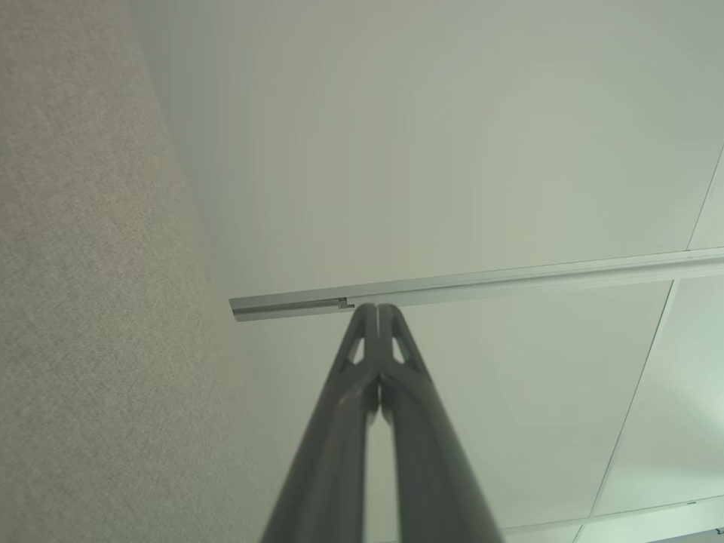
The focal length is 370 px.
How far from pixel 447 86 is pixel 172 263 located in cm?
56.6

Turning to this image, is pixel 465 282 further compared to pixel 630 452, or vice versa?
pixel 630 452

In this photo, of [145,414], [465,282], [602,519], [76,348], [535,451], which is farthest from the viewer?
[602,519]

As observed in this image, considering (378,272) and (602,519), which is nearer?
(378,272)

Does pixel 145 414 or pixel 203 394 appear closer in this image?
pixel 145 414

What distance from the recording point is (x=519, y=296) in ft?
2.925

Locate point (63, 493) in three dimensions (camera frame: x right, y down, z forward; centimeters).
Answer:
(-14.9, 11.1, 18.1)

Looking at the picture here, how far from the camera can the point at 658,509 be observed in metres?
1.316

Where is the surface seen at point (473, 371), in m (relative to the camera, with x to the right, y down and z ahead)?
(0.305, 0.274, 0.984)

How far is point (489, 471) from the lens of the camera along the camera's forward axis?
1.165 m

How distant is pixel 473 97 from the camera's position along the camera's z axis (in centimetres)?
67.5

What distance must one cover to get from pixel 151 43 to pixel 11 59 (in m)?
0.509

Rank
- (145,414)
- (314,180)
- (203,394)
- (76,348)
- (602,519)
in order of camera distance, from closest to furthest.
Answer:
(76,348), (145,414), (203,394), (314,180), (602,519)

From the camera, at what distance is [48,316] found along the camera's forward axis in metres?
0.191

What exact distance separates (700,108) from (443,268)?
60.9 centimetres

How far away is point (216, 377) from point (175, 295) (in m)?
0.105

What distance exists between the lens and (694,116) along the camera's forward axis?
27.38 inches

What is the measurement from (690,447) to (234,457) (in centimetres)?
167.0

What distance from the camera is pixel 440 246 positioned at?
32.03 inches

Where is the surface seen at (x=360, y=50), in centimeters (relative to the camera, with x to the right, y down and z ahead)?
(-0.1, -37.5, 63.6)

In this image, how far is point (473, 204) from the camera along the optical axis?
2.521ft

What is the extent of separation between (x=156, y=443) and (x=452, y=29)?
27.94 inches

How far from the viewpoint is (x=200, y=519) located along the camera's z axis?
30.1 cm
